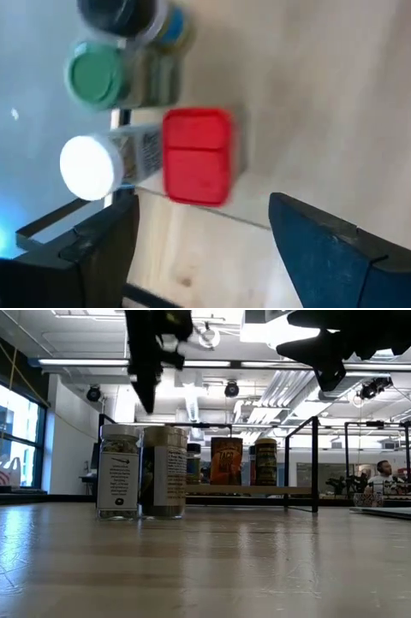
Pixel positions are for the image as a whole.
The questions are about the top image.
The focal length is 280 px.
Quick one: lateral offset from the jaws to the white-lidded jar @ column 87, row 167?
(A) left by 69mm
(B) right by 69mm
Answer: (A)
Quick one: lateral offset from the jaws to the green-lidded jar @ column 98, row 76?
(A) left by 57mm
(B) right by 57mm
Answer: (A)
how far is the hand from the red box @ column 196, row 155 at the finger tips
(A) 73mm
(B) 50mm
Answer: (A)
From the tips of the fingers, how far forward along the approach axis is the green-lidded jar @ column 98, row 76?
(A) 71mm
(B) 108mm
(C) 163mm
(D) 247mm
Answer: (A)
In the gripper frame, how far must I translate up or down so I'm aligned with the green-lidded jar @ column 98, row 76?
(A) up by 44mm
(B) down by 44mm
Answer: (A)
Robot self-check: advance 200mm in gripper direction; still short of the white-lidded jar @ column 87, row 167?
(A) No
(B) Yes
Answer: (A)
